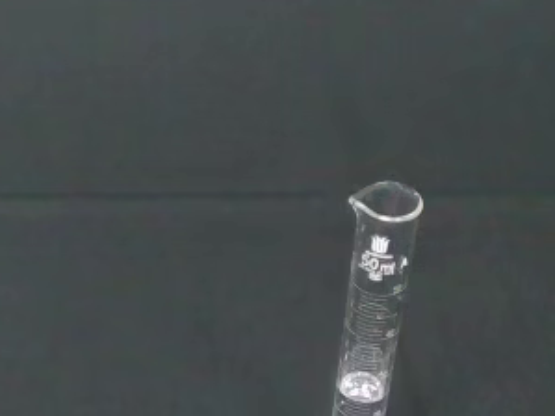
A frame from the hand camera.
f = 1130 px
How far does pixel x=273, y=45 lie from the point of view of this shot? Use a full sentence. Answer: The depth of pixel x=273, y=45 is 38.4 inches.
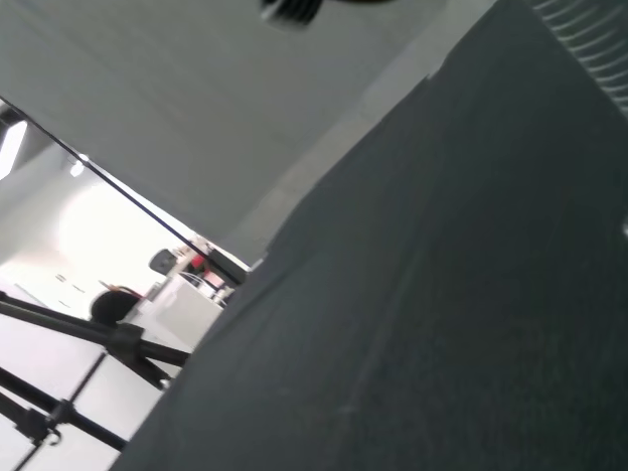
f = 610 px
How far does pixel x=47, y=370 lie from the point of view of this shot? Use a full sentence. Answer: The depth of pixel x=47, y=370 is 108.9 inches.
